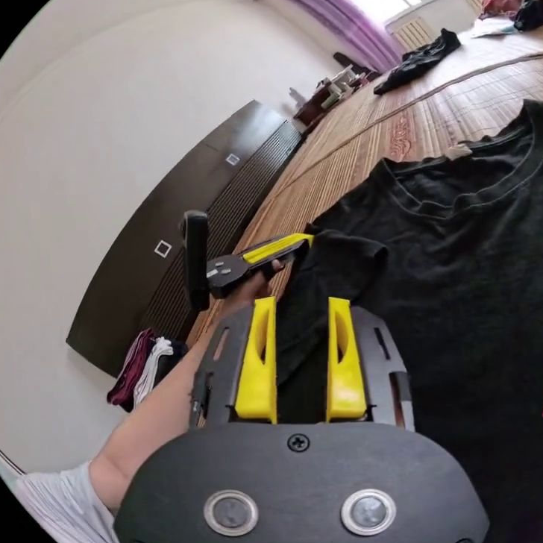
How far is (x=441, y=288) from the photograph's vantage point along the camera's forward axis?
0.703ft

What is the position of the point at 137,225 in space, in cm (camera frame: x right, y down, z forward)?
(-117.7, -39.8, 162.6)

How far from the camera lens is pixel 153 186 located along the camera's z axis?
6.001 feet

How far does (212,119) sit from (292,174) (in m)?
1.67

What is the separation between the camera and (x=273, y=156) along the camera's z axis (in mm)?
2297

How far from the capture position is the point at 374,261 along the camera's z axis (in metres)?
0.33

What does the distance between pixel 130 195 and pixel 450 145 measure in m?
2.32

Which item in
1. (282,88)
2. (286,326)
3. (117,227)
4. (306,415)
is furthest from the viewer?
(282,88)

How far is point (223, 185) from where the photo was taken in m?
2.00

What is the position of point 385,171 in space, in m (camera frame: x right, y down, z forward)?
(0.259, -0.238, 0.412)

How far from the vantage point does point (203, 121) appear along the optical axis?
2120 millimetres

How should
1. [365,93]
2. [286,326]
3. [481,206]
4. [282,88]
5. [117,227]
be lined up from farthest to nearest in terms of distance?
[282,88] → [117,227] → [365,93] → [286,326] → [481,206]

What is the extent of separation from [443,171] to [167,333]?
1.92 metres

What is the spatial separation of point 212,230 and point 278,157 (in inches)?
49.00

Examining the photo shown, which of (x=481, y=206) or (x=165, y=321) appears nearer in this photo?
(x=481, y=206)

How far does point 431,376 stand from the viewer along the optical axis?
0.17 metres

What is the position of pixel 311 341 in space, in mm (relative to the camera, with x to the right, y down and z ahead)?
(72, 130, 369)

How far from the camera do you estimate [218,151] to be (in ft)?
6.75

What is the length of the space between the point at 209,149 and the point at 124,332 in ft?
6.39

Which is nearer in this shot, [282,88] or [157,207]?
[157,207]

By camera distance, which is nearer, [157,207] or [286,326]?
[286,326]

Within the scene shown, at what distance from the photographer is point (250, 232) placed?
52.66 inches

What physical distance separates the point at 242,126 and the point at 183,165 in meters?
0.95
